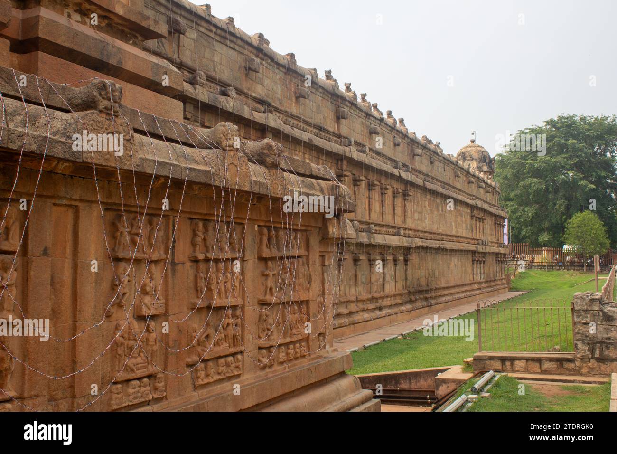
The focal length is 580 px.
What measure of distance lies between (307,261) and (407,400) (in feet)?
16.3

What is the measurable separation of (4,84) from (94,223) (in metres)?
1.12

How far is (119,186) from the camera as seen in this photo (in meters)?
4.43

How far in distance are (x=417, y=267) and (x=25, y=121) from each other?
779 inches

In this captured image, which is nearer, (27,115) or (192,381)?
(27,115)

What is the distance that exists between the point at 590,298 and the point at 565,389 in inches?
68.7

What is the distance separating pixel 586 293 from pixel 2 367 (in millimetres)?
9178

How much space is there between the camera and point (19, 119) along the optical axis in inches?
144

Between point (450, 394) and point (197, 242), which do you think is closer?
point (197, 242)

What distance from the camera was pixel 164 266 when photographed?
16.0ft

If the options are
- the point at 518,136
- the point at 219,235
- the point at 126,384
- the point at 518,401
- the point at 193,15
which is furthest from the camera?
the point at 518,136

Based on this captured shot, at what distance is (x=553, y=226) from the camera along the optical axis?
51.3m

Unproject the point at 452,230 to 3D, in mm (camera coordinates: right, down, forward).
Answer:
(7010, 150, 28188)

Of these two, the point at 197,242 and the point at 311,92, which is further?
the point at 311,92

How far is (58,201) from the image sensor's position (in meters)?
4.05

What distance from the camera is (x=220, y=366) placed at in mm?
5395

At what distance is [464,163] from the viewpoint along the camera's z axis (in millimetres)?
45281

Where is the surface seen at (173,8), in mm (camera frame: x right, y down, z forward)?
(-2514, -4083, 10820)

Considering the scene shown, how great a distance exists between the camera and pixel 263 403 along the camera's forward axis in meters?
5.82

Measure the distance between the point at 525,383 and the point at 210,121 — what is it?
292 inches

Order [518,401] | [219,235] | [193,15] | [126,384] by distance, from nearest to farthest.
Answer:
[126,384]
[219,235]
[518,401]
[193,15]

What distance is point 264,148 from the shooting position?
5980 mm

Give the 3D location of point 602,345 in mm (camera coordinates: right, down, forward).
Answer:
(4902, 1977, 9672)
